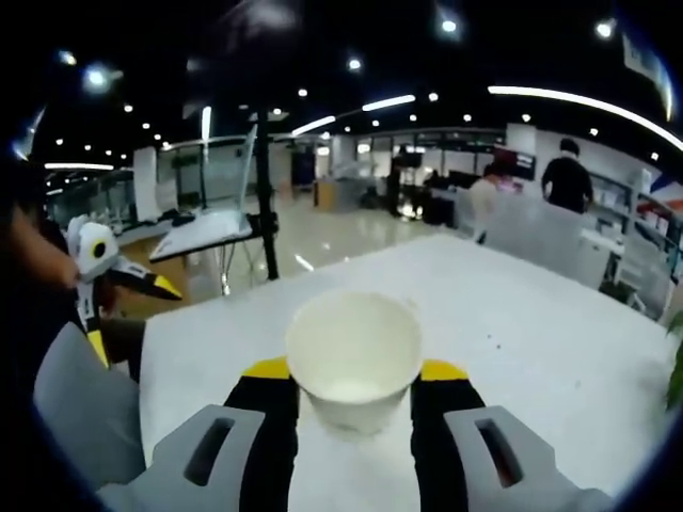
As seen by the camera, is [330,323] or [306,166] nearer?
[330,323]

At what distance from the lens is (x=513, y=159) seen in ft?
6.597

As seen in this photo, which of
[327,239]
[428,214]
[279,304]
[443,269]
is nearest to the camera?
[279,304]

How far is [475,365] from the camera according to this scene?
0.307 meters

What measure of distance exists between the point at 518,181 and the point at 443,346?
2.823 metres

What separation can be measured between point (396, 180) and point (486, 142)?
7.957 ft

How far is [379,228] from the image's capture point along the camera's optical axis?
417.1 centimetres

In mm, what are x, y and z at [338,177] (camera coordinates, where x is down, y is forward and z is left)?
(-2009, 5320, 318)

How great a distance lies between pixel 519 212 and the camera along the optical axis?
2.523ft

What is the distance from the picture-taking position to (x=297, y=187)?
5.633 metres

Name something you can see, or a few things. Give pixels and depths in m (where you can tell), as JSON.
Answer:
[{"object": "white table", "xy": [534, 331], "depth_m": 0.360}, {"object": "white paper cup", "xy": [354, 357]}, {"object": "stand", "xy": [266, 192], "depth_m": 0.612}]

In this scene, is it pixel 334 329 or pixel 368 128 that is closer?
pixel 334 329

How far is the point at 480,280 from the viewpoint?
1.958ft

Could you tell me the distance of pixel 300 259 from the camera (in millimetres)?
2890

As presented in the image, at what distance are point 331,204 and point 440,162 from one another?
2.904 m

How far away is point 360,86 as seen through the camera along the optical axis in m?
3.414

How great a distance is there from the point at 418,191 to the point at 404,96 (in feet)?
6.907

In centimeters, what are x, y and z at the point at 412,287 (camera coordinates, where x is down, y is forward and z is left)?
(7.3, 56.1, -15.5)
